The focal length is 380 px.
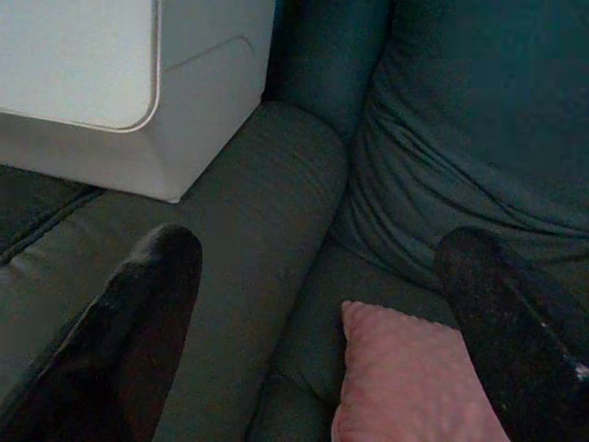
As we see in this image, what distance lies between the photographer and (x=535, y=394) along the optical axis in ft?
0.211

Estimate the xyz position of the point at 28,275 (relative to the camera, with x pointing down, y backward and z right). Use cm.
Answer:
(4.5, -29.4, -21.4)

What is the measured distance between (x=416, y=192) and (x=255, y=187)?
0.825 ft

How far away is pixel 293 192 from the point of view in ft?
1.575

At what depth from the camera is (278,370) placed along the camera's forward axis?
1.405 ft

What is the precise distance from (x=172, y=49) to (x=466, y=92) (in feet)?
1.303

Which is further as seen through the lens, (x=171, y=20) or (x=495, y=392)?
(x=171, y=20)

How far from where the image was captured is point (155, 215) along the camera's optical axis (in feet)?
1.181

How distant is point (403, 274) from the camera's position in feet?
1.931

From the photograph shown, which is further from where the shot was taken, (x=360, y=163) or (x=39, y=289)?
(x=360, y=163)

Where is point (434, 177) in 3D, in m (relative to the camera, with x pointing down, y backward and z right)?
(-0.060, -0.545, 0.197)

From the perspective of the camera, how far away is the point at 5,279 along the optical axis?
289 millimetres

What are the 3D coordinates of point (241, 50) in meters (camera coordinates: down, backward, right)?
(-0.198, -0.441, -0.068)

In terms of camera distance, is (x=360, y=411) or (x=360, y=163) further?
(x=360, y=163)

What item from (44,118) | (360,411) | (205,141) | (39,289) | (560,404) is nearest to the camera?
(560,404)

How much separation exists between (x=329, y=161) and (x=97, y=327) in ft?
1.733

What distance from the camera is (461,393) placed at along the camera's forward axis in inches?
13.83

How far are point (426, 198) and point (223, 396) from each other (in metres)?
0.390

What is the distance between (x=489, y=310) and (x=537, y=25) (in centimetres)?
51.5

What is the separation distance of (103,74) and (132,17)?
36 millimetres

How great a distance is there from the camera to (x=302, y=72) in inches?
24.41

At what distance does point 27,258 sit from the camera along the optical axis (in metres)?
0.306

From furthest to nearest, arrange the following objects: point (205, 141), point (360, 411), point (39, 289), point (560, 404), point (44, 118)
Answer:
point (205, 141)
point (360, 411)
point (39, 289)
point (44, 118)
point (560, 404)
